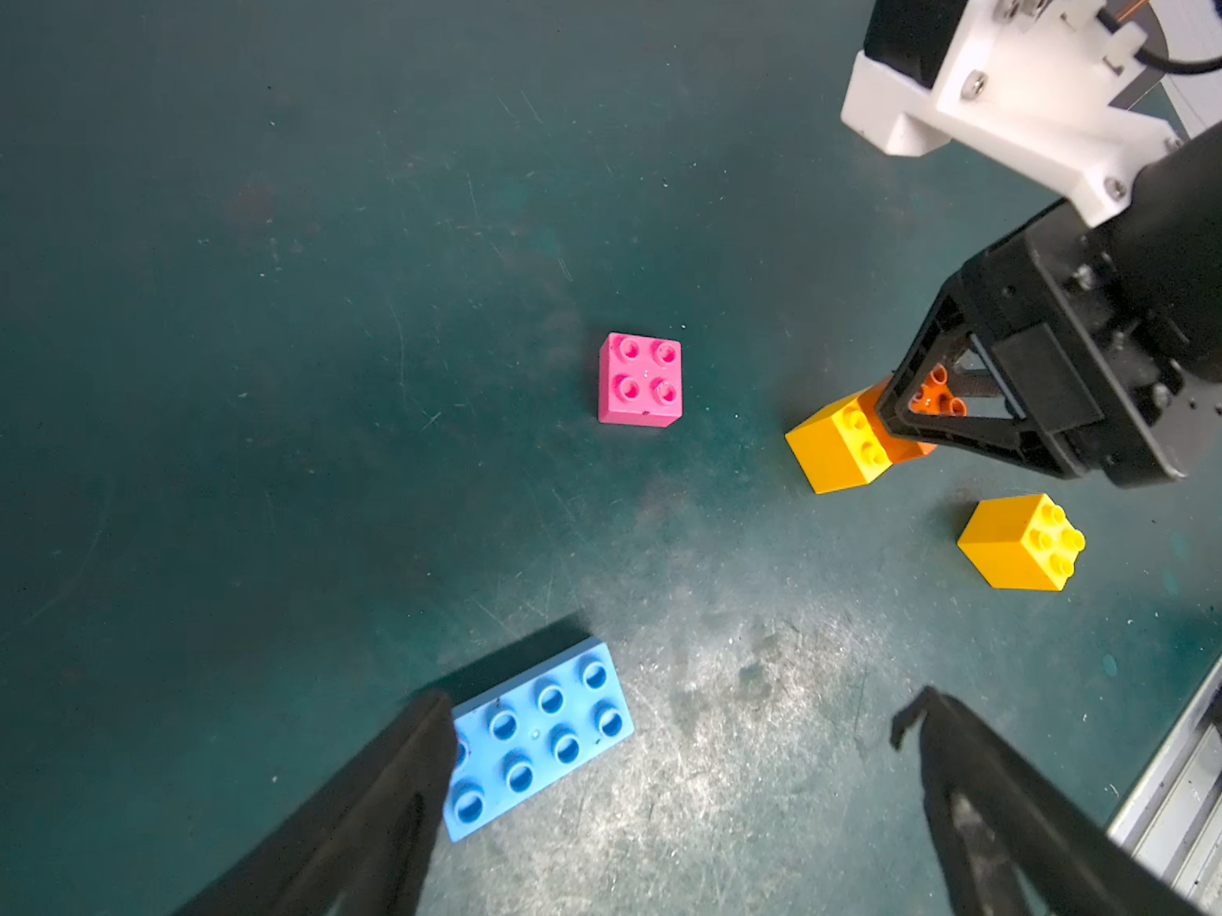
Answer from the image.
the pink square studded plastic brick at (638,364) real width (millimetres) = 33
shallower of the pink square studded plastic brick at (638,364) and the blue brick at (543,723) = blue brick
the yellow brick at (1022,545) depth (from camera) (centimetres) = 24.9
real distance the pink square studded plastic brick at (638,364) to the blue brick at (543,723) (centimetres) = 12.5
